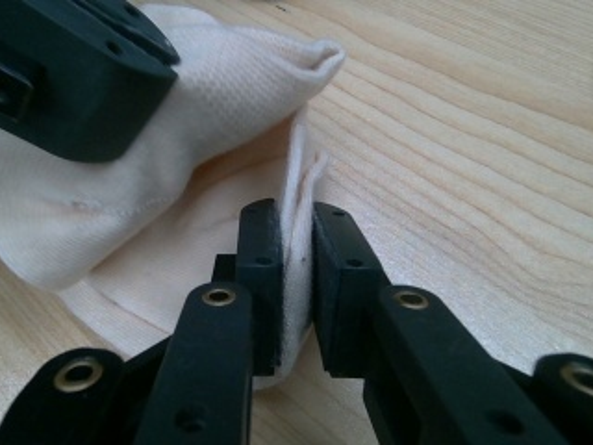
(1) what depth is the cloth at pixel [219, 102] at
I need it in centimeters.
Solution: approx. 7.4 centimeters
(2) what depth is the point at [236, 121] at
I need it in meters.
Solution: approx. 0.076 meters
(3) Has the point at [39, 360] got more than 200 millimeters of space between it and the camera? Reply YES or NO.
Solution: NO
